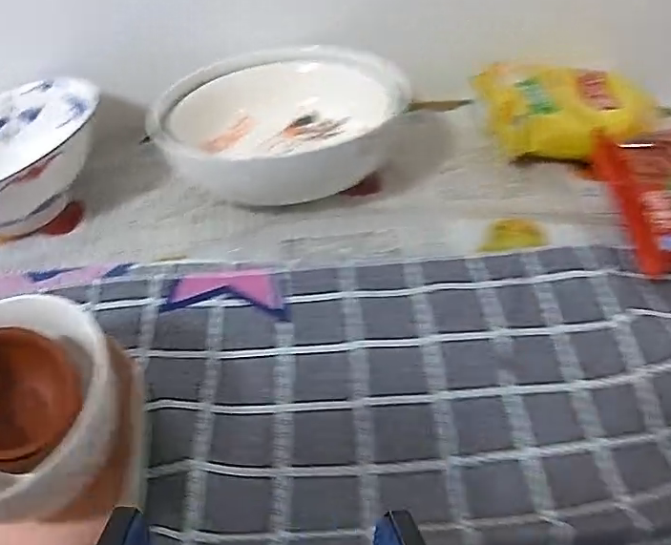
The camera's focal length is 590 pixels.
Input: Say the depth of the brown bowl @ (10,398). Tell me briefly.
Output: About 26.1 cm from the camera.
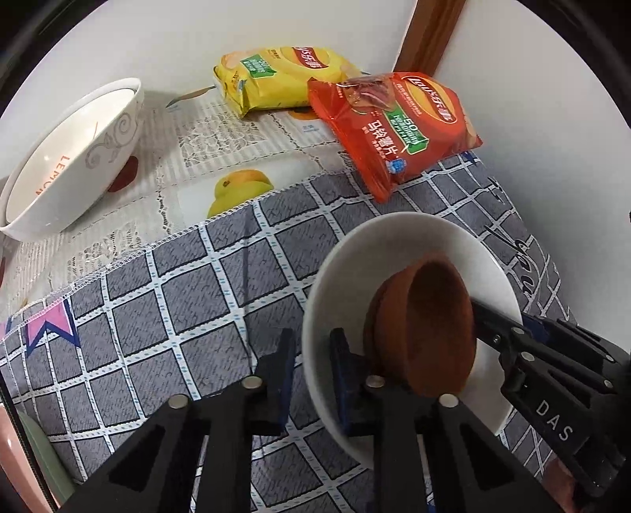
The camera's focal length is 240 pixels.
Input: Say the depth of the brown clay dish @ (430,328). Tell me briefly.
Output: About 11.4 cm from the camera.
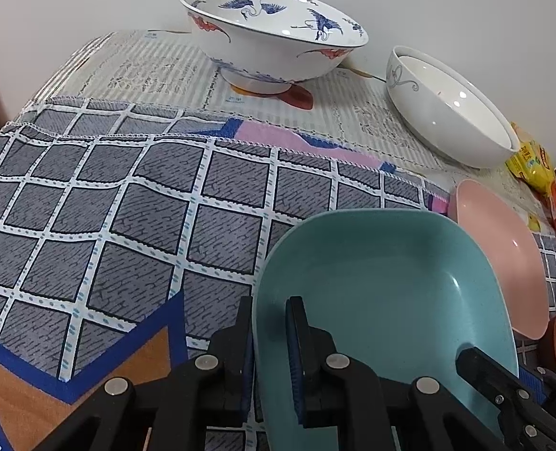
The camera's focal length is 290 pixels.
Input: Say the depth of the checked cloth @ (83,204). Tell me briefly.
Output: About 14.0 cm from the camera.
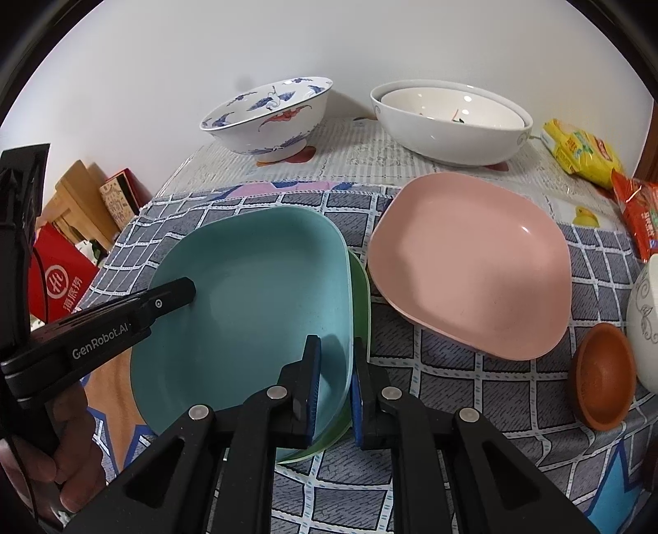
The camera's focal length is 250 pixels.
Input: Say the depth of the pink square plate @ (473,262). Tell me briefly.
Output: About 16.3 cm from the camera.
